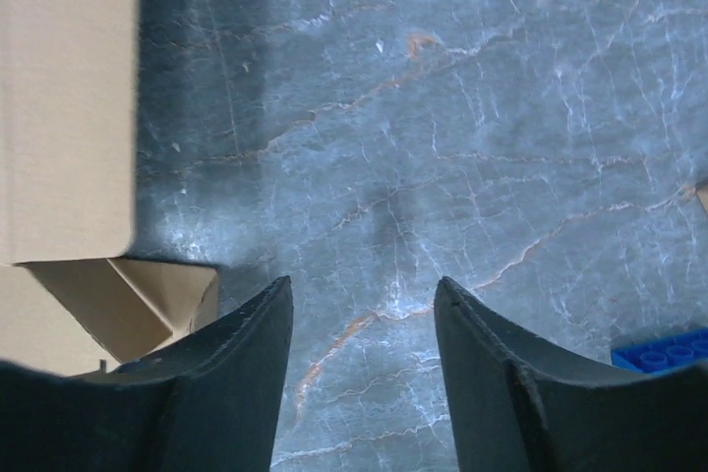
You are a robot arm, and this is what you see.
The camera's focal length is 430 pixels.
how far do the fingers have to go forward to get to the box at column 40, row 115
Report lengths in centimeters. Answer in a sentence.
Counting only the direction the gripper points, the box at column 40, row 115 is ahead of the jaw tips by 4.8 cm.

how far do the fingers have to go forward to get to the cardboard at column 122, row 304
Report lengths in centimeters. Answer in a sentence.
Counting only the direction the gripper points, the cardboard at column 122, row 304 is ahead of the jaw tips by 3.1 cm.

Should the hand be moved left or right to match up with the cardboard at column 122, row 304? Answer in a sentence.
For alignment with the cardboard at column 122, row 304, the direction of travel is left.

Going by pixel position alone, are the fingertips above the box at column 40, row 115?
No.

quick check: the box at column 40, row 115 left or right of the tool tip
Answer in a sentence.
To line up with the box at column 40, row 115, the gripper must shift left.

